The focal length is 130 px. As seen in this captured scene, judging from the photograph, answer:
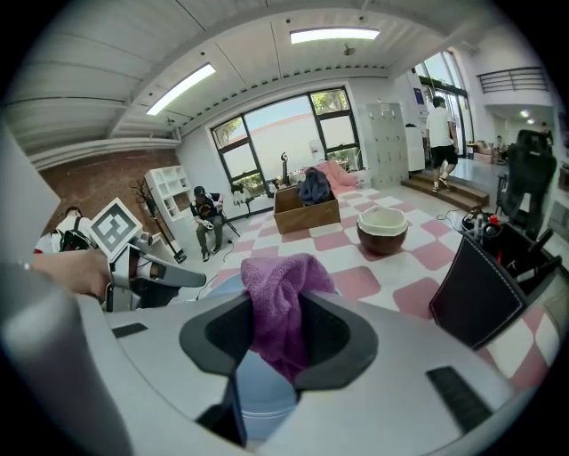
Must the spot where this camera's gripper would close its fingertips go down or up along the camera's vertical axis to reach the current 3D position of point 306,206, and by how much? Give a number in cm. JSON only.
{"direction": "up", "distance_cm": 10.6}

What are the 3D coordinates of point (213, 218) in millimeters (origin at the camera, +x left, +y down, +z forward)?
(1157, -97, 2102)

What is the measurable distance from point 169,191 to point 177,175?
24.27 inches

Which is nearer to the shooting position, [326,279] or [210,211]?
[326,279]

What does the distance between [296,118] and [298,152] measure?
843 millimetres

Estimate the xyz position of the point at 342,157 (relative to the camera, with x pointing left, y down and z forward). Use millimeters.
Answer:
(-1455, -1633, 2902)

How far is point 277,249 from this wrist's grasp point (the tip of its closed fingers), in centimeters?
24.4

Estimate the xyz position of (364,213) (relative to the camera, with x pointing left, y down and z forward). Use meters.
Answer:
(-0.168, -0.023, 0.253)

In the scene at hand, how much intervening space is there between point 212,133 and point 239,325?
4.08 metres

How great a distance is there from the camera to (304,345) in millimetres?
92

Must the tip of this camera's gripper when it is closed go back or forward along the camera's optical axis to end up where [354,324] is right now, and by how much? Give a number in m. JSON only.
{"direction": "back", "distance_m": 0.054}

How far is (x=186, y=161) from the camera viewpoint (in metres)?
2.96

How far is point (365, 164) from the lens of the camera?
2.70 meters

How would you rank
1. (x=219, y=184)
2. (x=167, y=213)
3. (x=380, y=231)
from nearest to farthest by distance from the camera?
(x=380, y=231), (x=167, y=213), (x=219, y=184)

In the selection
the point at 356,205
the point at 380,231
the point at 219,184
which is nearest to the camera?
the point at 380,231

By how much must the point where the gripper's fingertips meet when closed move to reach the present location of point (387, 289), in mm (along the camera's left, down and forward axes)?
(-165, 46, 54)

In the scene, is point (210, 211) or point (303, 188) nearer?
point (303, 188)

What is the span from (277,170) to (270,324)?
333.8 cm

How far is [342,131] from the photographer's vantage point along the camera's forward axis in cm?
266.5

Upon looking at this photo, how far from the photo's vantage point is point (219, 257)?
78.60 inches

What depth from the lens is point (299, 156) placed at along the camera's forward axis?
9.675 feet

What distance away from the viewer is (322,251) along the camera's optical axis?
0.29 metres

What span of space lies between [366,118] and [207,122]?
360.6cm

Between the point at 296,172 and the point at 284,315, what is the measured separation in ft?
10.44

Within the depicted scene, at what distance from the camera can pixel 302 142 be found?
9.276 ft

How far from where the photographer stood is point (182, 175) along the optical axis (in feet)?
9.53

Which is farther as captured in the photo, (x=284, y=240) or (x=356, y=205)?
(x=356, y=205)
